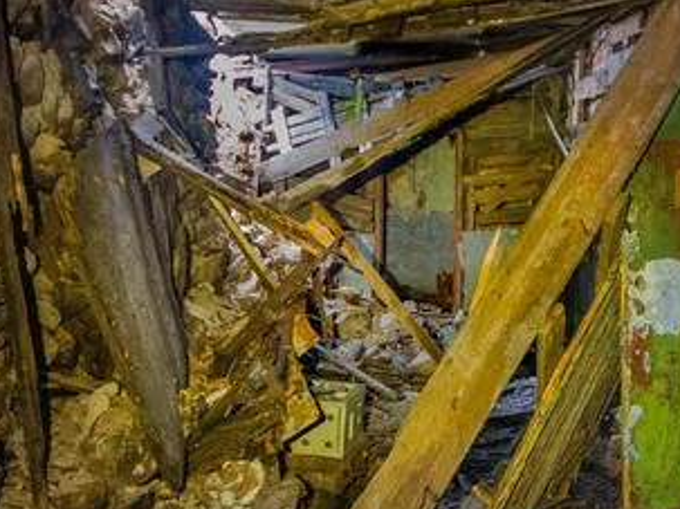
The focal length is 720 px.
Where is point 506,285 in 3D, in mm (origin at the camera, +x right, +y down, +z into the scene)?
(735, 127, 3084)

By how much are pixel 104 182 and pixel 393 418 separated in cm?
249

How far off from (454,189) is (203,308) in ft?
16.9

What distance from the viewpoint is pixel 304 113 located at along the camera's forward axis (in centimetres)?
848

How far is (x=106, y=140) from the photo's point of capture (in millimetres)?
3502

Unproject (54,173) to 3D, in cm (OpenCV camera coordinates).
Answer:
(-125, -38, 336)

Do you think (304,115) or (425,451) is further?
(304,115)

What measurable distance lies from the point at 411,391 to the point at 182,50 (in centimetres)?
288

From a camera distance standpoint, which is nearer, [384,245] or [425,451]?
[425,451]

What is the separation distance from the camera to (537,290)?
3061mm

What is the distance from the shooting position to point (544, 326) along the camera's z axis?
3349mm

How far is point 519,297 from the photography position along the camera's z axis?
10.1 feet

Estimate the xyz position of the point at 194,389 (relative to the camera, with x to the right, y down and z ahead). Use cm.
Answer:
(-67, 62, 358)

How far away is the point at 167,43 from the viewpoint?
496 centimetres

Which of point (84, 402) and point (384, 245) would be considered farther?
point (384, 245)

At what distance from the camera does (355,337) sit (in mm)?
6356

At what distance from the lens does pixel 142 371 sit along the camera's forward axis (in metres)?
3.39

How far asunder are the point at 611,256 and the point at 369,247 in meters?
5.90

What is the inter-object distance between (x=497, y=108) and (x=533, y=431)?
5750 millimetres

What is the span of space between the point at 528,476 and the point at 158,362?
5.82 feet

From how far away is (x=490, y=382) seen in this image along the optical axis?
310 cm
